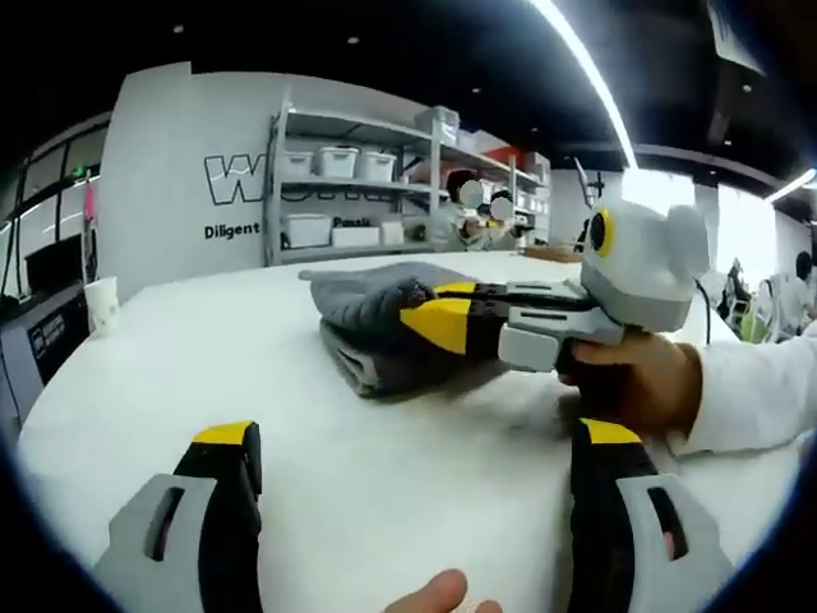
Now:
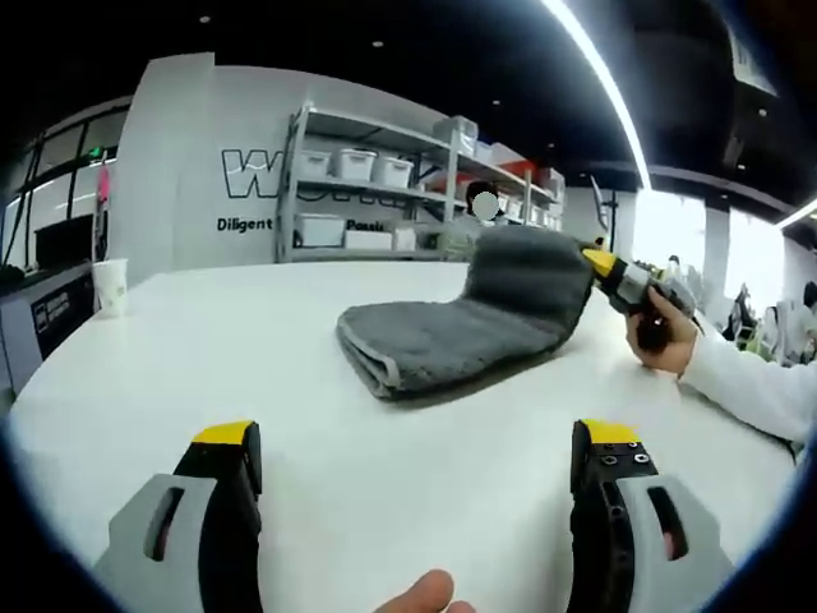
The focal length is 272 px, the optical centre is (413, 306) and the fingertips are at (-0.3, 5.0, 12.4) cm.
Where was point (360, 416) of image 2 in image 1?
[346, 415]
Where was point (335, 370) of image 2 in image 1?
[321, 372]
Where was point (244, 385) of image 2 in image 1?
[235, 390]
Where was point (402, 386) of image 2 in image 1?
[380, 384]
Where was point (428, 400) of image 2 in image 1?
[411, 397]
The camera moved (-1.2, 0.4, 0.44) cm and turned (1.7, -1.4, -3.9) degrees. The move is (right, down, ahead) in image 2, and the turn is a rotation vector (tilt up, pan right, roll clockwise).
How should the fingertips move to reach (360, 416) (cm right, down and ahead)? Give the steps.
Same point in image 1: (346, 415)
Lens distortion: too large to triangulate
Estimated depth ≈ 16.1 cm
Right of the camera ≈ -3.4 cm
Down from the camera ≈ 7.0 cm
Offset = (right, down, depth) - fingertips = (-3.4, 7.0, 16.1) - (-0.3, 5.0, 12.4) = (-3.1, 2.0, 3.7) cm
Between the fingers? no
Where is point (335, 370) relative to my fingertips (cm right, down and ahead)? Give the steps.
Same point in image 1: (321, 372)
Lens distortion: too large to triangulate
Estimated depth ≈ 21.5 cm
Right of the camera ≈ -6.6 cm
Down from the camera ≈ 5.4 cm
Offset = (right, down, depth) - fingertips = (-6.6, 5.4, 21.5) - (-0.3, 5.0, 12.4) = (-6.3, 0.4, 9.1) cm
Between the fingers? no
